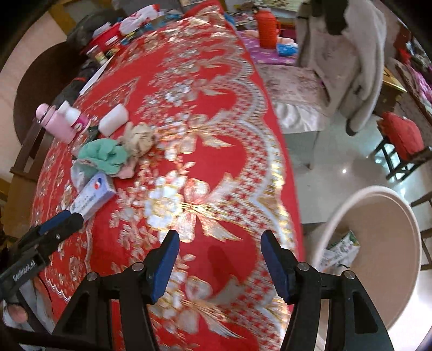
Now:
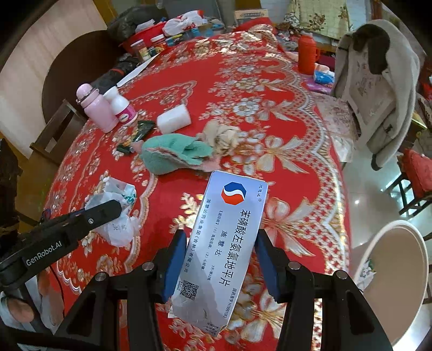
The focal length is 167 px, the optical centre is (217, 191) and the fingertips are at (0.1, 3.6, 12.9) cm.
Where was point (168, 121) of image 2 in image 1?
[105, 124]
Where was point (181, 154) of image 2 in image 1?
[103, 163]
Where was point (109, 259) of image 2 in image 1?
[75, 259]
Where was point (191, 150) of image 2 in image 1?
[113, 155]
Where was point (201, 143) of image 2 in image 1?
[119, 148]
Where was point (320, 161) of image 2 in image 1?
[249, 130]
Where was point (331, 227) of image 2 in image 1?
[261, 204]
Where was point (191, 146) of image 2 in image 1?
[113, 151]
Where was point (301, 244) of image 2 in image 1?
[224, 227]
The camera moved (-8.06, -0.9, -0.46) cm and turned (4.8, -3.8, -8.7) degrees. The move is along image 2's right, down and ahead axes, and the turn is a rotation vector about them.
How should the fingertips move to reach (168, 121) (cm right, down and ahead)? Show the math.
Match in image 1: (105, 124)
Lens distortion: too large to triangulate
Depth by eye ≈ 26.6 cm
Right of the camera ≈ -8.6 cm
Down from the camera ≈ -12.4 cm
From the fingertips = (right, down, depth) − fingertips = (-8.6, -12.4, 26.6) − (0.1, 3.6, 12.9) = (-8.7, -16.0, 13.7) cm
Between the fingers? no
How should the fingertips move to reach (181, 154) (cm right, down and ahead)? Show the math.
Match in image 1: (103, 163)
Lens distortion: too large to triangulate
Depth by eye ≈ 20.0 cm
Right of the camera ≈ -4.4 cm
Down from the camera ≈ -4.6 cm
From the fingertips = (right, down, depth) − fingertips = (-4.4, -4.6, 20.0) − (0.1, 3.6, 12.9) = (-4.5, -8.2, 7.1) cm
Between the fingers? no
